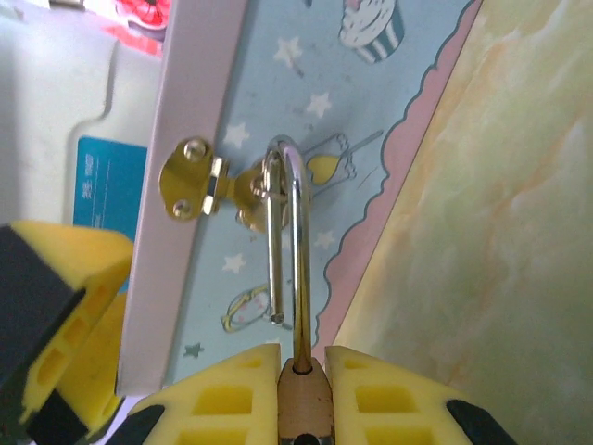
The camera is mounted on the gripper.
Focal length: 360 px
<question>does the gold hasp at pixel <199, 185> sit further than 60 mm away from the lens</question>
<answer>Yes.</answer>
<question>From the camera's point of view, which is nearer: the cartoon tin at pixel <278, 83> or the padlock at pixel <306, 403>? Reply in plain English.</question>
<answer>Of the padlock at pixel <306, 403> and the cartoon tin at pixel <278, 83>, the one nearer the lens is the padlock.</answer>
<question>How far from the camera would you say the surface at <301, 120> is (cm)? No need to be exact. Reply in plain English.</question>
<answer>From where the picture was taken, the surface at <301, 120> is about 10 cm away.</answer>
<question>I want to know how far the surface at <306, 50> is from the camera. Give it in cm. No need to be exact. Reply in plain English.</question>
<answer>The z-distance from the camera to the surface at <306, 50> is 9 cm.</answer>
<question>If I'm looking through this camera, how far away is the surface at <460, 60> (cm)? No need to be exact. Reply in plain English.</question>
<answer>The depth of the surface at <460, 60> is 10 cm.</answer>
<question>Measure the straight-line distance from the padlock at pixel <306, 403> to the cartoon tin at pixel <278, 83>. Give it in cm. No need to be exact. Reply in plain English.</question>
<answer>The vector from the padlock at pixel <306, 403> to the cartoon tin at pixel <278, 83> has a length of 8 cm.</answer>
